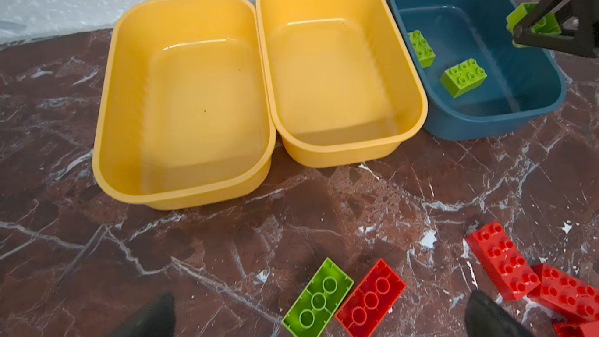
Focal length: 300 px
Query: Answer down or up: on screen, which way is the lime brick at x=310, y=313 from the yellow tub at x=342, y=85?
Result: Down.
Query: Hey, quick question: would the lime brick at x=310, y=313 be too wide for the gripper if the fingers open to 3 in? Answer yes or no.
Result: No.
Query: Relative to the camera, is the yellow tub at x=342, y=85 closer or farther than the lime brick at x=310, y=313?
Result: Farther.
